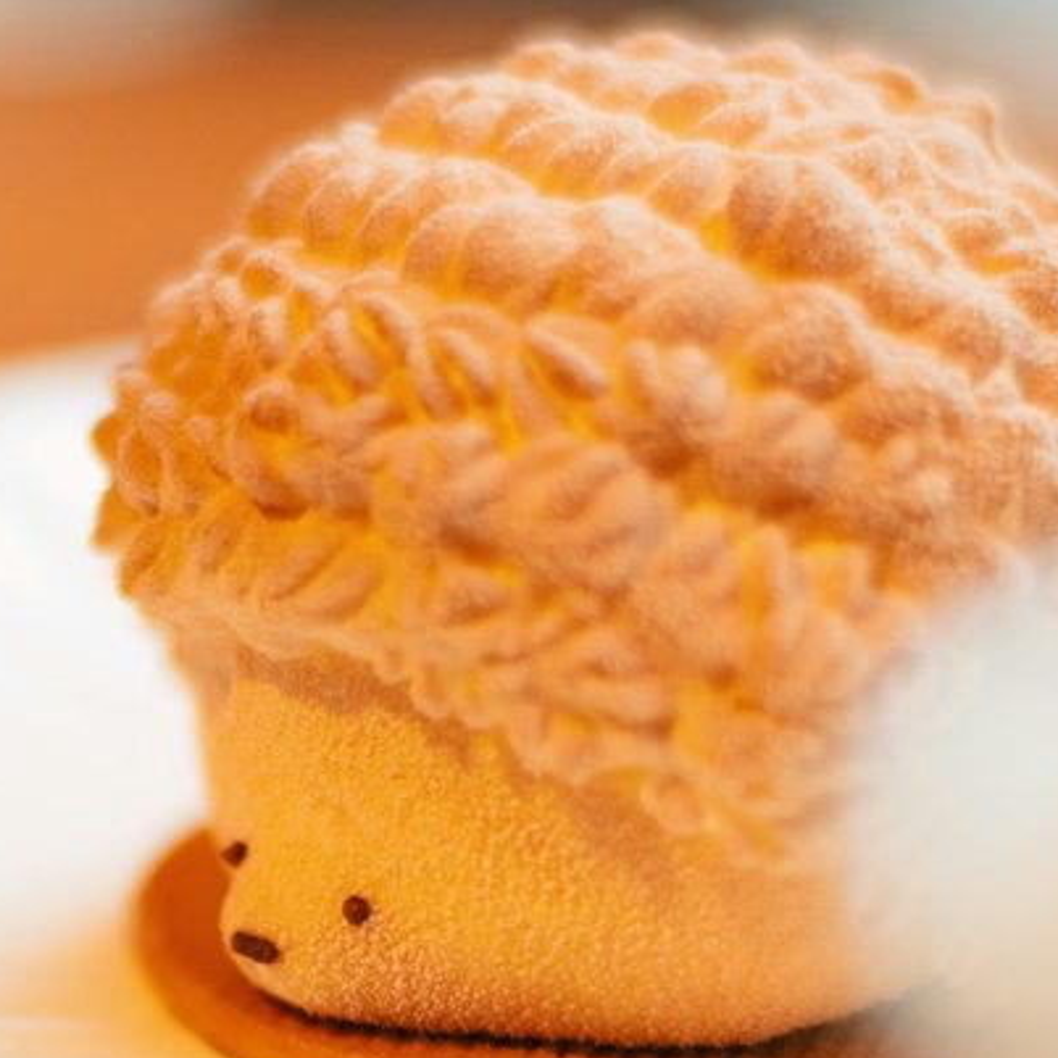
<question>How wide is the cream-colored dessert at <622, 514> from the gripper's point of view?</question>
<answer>7.2 centimeters</answer>
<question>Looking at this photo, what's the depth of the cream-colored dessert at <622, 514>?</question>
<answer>38.2 centimeters</answer>
